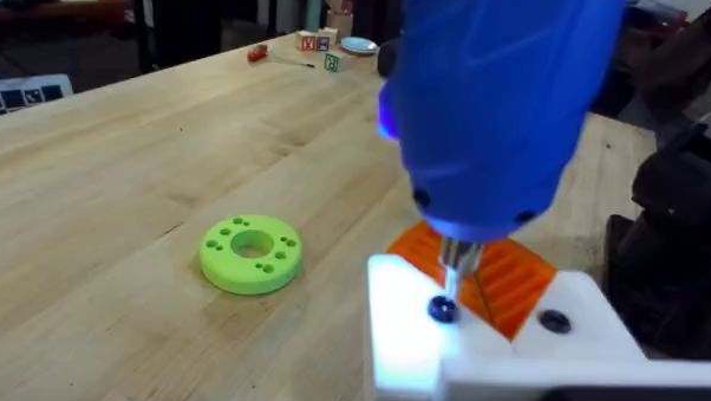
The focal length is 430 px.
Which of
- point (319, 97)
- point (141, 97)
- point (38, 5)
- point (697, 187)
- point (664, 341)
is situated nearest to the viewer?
point (697, 187)

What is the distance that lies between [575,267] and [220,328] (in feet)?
1.180

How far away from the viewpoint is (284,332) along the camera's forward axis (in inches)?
13.06

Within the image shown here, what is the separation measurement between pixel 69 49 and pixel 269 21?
138.7 cm

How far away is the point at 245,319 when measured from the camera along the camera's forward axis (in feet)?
1.099

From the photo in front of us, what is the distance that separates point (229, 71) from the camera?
2.458ft

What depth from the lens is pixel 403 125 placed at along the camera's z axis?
0.097m

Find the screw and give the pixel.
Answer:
(442, 309)

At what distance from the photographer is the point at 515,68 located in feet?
0.261

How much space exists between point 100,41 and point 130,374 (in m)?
3.546

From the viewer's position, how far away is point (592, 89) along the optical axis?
8.7 centimetres

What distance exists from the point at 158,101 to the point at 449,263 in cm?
59.5

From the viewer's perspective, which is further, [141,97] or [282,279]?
[141,97]

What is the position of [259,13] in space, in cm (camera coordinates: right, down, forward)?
(-67.5, -130.6, 301.4)

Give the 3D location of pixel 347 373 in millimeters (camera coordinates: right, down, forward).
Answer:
(-6, 126, 312)

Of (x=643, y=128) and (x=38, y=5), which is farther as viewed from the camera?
(x=38, y=5)

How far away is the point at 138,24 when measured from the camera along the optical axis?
99.38 inches

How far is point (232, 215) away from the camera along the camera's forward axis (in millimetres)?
436
